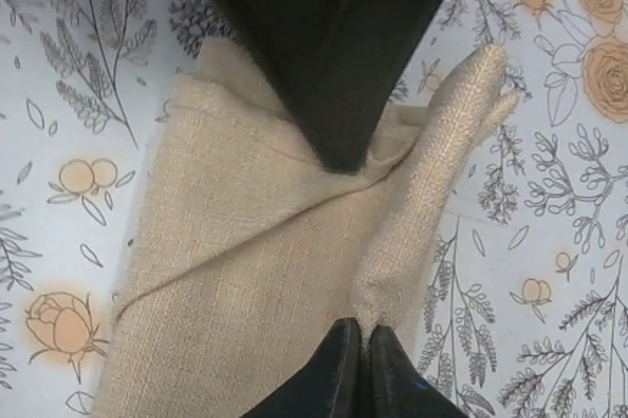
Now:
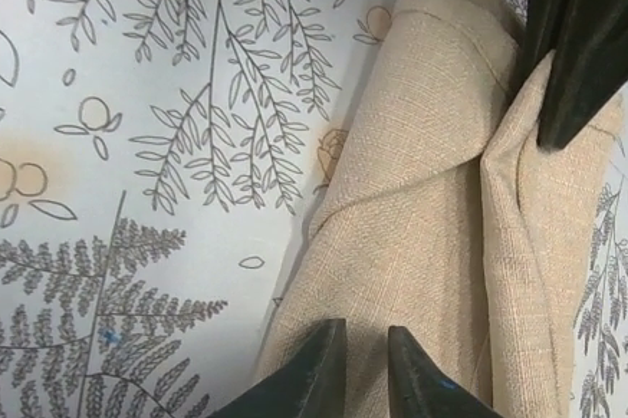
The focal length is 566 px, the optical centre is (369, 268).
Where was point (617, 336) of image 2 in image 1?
[486, 393]
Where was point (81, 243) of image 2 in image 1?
out of view
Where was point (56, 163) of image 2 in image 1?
out of view
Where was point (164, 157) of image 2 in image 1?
out of view
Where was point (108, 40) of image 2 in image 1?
out of view
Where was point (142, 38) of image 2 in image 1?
out of view
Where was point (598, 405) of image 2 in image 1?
out of view
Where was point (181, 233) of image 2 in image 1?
out of view
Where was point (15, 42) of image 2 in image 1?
out of view
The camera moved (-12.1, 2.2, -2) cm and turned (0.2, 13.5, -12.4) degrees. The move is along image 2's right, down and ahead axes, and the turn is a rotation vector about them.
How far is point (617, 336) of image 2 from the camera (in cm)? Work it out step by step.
Same point in image 1: (486, 393)
Lens distortion: small
With the camera's turn undone = (486, 393) rotated by (-0.2, -13.5, 12.4) degrees = (323, 401)
Parallax in x = 323 − 617 = -294 px
Pixels from centre = 323 − 369 = -46 px
Depth = (focal length × move right − pixels from centre × move ahead) ÷ parallax = (566 × (-12.1) − (-46) × (-2)) ÷ (-294) = (-6848.6 − 92) ÷ (-294) = -6940.6 ÷ (-294) = 23.6 cm
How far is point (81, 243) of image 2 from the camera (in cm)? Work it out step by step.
Same point in image 1: out of view, so can't triangulate
Estimated depth ≈ 12.0 cm
